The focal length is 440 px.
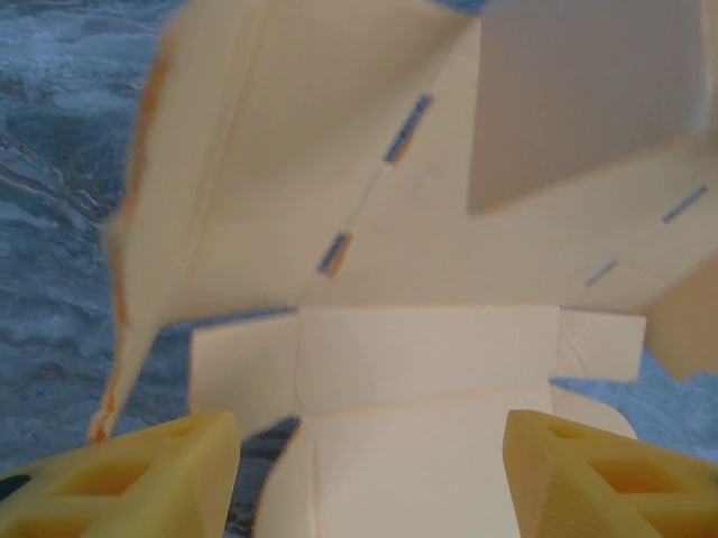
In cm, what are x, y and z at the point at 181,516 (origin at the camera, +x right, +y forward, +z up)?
(-2.8, 6.8, -3.8)

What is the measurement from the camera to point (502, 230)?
5.98 inches

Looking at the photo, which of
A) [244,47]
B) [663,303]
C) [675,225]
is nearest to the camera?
[244,47]

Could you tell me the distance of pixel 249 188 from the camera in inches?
3.83

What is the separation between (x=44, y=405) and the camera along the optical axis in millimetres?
157

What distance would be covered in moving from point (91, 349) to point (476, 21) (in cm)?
17.5

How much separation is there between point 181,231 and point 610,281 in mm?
201

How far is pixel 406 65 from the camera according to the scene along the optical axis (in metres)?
0.085

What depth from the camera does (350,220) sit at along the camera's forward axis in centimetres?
11.9

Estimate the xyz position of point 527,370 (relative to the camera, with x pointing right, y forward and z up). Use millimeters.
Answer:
(81, 218, -50)

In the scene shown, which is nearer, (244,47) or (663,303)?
(244,47)

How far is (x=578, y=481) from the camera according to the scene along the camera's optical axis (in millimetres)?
62

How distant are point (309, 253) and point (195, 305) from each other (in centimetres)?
3.6

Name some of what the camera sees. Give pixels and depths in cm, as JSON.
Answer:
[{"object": "paper box", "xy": [370, 224], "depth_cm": 12.4}]

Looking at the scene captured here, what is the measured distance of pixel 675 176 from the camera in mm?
157

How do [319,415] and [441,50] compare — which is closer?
[441,50]

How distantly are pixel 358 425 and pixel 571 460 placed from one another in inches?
4.35

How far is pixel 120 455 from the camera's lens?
0.070 metres
